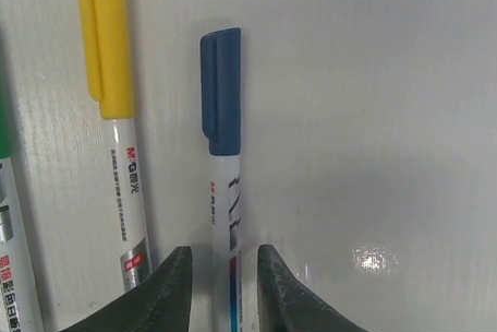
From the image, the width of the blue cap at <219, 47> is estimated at 1.2 centimeters.
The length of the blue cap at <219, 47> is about 4.0 centimeters.
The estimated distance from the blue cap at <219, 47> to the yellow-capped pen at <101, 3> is 3.7 centimeters.
